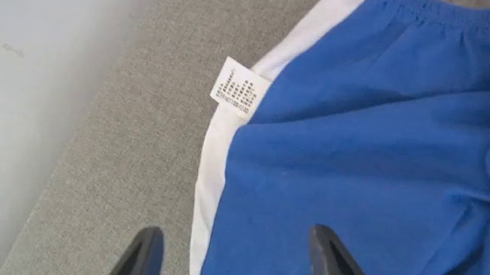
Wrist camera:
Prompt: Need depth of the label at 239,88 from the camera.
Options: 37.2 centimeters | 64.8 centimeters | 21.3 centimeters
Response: 21.3 centimeters

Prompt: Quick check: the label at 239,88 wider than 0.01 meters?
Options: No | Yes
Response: Yes

